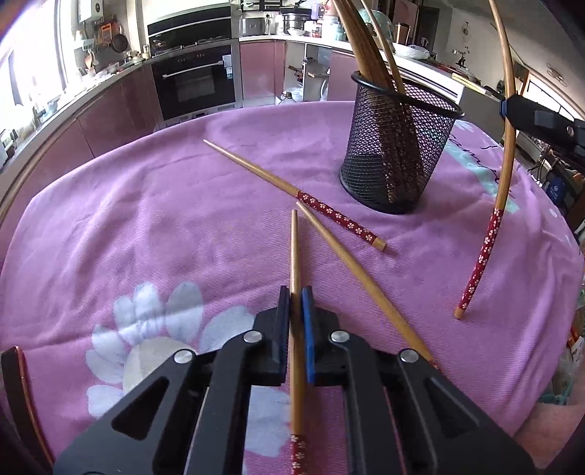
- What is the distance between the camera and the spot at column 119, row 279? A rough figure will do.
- 12 centimetres
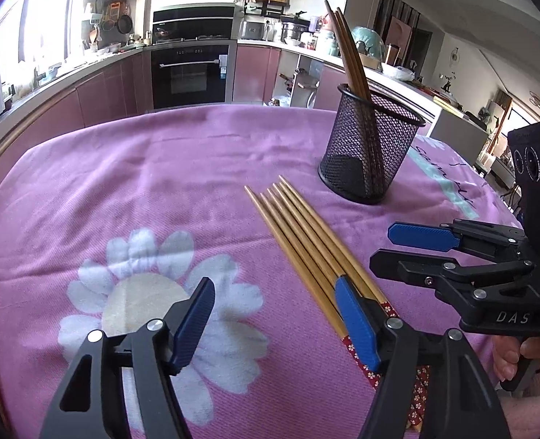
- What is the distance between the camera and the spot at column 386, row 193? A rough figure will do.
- 20 centimetres
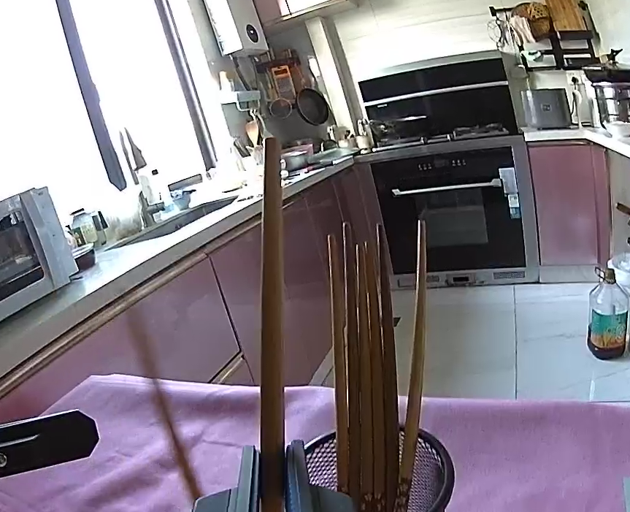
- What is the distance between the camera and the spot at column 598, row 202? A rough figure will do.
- 190 centimetres
